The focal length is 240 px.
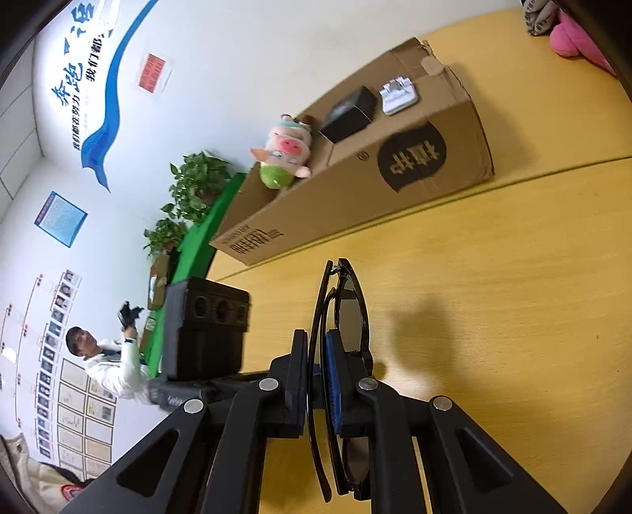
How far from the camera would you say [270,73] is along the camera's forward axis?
0.727 metres

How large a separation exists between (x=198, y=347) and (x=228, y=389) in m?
0.069

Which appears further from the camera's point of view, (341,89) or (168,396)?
(341,89)

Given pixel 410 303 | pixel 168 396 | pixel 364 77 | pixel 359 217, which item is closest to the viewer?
pixel 168 396

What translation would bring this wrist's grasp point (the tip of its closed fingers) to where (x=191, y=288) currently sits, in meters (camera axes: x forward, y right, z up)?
(0.042, -0.095, 0.025)

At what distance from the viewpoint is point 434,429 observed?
0.055 meters

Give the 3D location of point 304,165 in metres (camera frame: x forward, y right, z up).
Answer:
(0.474, -0.017, 0.226)

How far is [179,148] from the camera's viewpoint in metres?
1.170

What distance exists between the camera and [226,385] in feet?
0.394

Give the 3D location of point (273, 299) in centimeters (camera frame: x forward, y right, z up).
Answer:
(36.1, -5.9, -4.0)

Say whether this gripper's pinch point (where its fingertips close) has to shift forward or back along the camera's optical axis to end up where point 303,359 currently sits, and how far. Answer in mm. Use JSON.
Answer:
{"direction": "back", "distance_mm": 37}

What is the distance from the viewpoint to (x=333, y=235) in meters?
0.313

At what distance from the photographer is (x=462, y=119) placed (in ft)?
0.425

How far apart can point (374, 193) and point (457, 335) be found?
6.06 inches

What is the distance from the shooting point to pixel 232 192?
1.269 meters

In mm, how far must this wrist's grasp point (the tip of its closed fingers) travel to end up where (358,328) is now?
25

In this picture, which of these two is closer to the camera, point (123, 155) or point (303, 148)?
point (303, 148)

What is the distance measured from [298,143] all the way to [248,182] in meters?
0.142

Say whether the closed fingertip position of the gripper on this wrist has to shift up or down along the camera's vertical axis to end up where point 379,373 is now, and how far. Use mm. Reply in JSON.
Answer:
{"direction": "down", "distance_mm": 48}

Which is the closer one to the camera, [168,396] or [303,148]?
[168,396]

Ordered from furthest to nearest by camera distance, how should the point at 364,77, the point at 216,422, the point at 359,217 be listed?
1. the point at 364,77
2. the point at 359,217
3. the point at 216,422

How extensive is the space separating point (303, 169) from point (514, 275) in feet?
1.348

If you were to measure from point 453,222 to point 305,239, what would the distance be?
20.0cm

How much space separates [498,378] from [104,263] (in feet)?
8.479

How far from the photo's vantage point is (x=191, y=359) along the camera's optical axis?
16.1 cm

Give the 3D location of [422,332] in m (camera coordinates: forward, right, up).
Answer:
(0.174, 0.087, -0.047)

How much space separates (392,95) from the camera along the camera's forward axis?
1.015 ft
